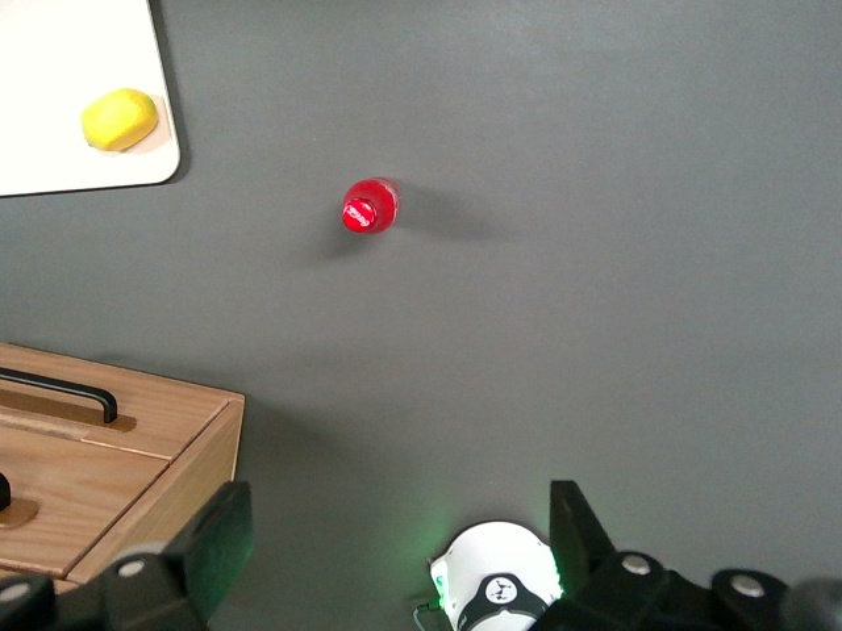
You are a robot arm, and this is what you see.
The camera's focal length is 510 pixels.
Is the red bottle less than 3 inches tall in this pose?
Nope

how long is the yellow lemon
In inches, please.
3.0 inches

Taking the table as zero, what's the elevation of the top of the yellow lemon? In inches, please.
1.9 inches

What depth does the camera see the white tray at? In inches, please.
20.9 inches

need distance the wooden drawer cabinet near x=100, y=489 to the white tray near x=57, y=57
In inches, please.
17.7 inches

